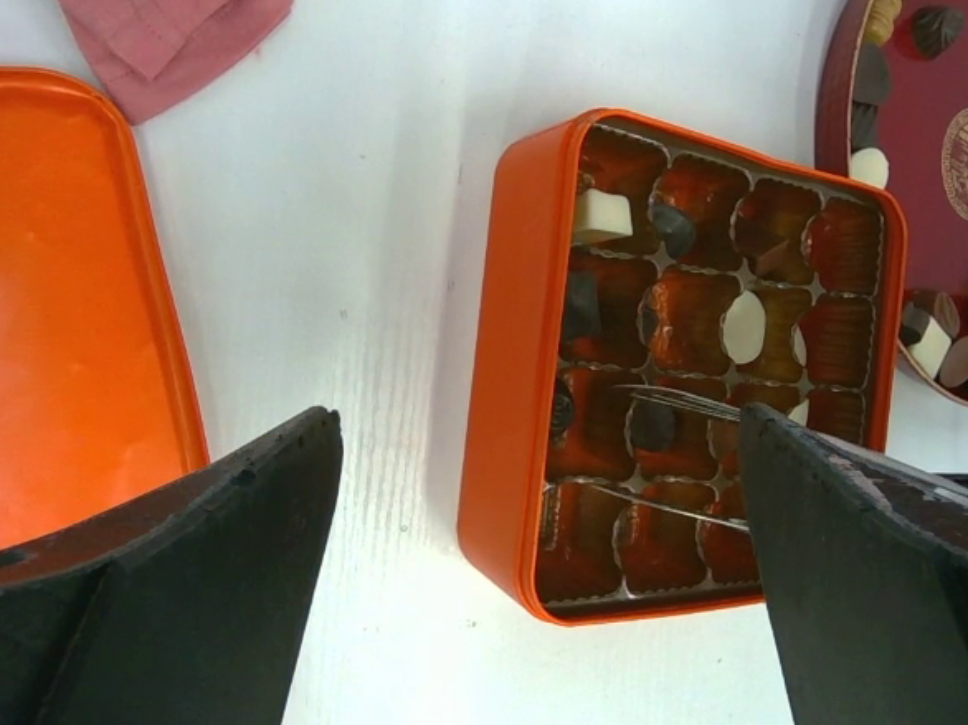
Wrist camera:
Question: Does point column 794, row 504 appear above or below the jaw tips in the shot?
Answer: Point column 794, row 504 appears below the jaw tips in the shot.

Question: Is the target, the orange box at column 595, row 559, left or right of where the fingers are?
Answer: For the orange box at column 595, row 559, it's right.

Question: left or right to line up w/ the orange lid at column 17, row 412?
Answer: Left, judging by the image.

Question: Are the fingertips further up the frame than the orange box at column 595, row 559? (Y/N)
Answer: Y.

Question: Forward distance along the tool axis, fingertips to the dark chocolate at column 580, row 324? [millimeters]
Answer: Something like 102 millimeters.

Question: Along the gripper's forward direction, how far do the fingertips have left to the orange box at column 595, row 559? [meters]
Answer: 0.027 meters ahead.

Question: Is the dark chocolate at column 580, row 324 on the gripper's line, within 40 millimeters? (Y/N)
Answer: N

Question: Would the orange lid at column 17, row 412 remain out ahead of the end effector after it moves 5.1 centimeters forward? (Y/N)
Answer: N

